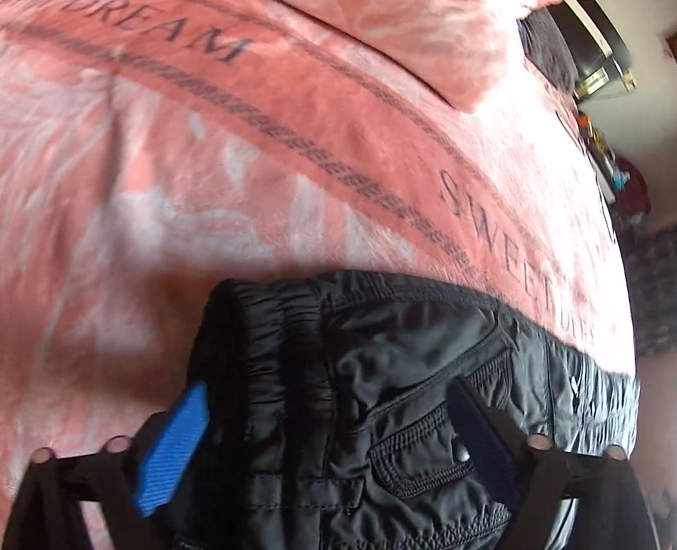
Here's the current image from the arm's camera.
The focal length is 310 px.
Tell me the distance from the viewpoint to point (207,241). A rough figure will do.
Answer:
0.13 metres
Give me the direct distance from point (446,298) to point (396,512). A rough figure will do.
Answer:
0.12 metres
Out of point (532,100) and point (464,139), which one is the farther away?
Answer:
point (532,100)
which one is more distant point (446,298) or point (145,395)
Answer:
point (446,298)
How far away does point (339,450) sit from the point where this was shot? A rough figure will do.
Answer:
0.11 metres
